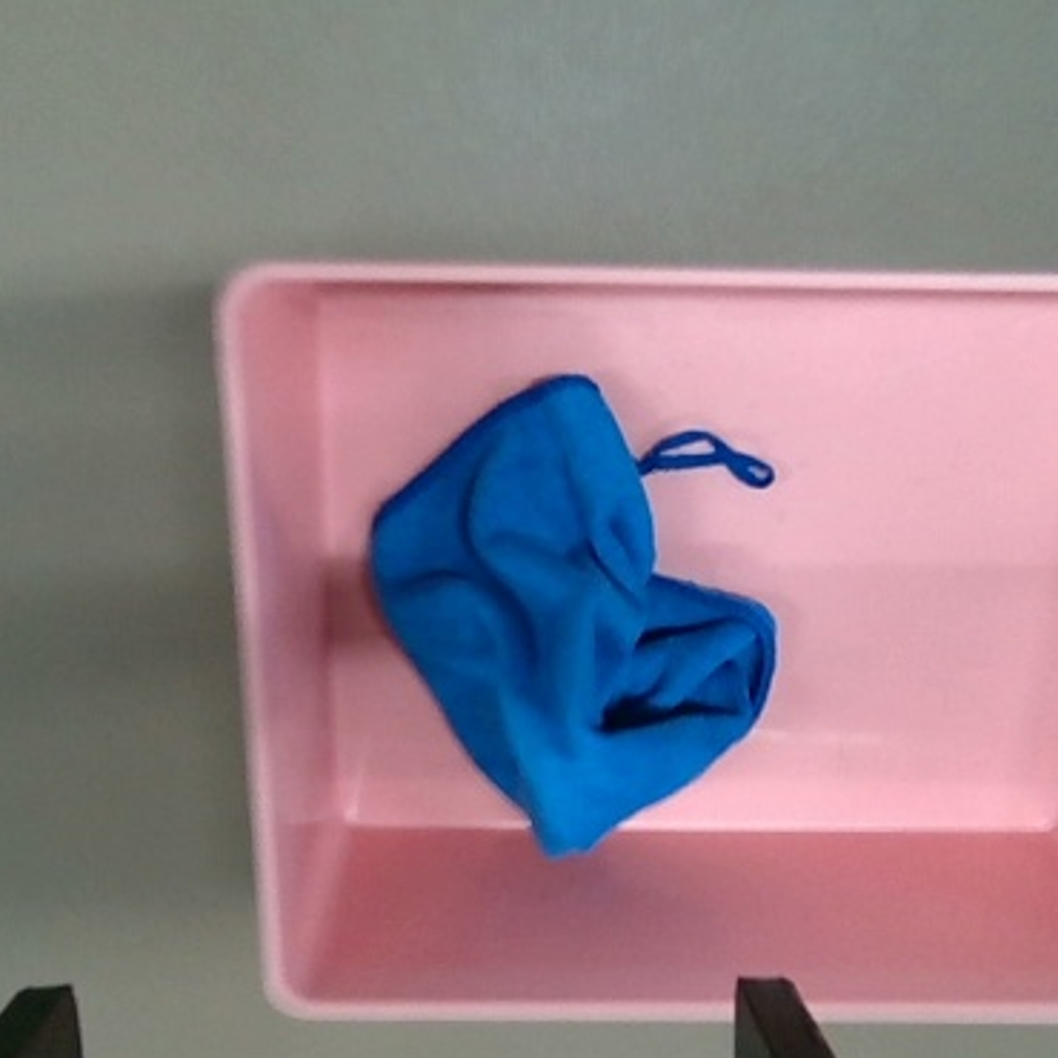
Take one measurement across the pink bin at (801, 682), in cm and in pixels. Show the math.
Physical span ≈ 24.6 cm
Edge pixels: (799, 980), (806, 274)
Span in pixels = √((806 − 799)² + (980 − 274)²) = 706 px
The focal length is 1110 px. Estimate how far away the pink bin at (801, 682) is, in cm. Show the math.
Distance from the camera = focal length × physical span / span in pixels = 1110 × 24.6 / 706 = 38.7 cm
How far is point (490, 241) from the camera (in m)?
0.373
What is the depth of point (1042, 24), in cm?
34.8
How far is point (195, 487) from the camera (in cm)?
40.5
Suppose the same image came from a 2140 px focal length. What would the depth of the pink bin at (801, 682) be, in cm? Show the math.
Distance from the camera = focal length × physical span / span in pixels = 2140 × 24.6 / 706 = 74.6 cm
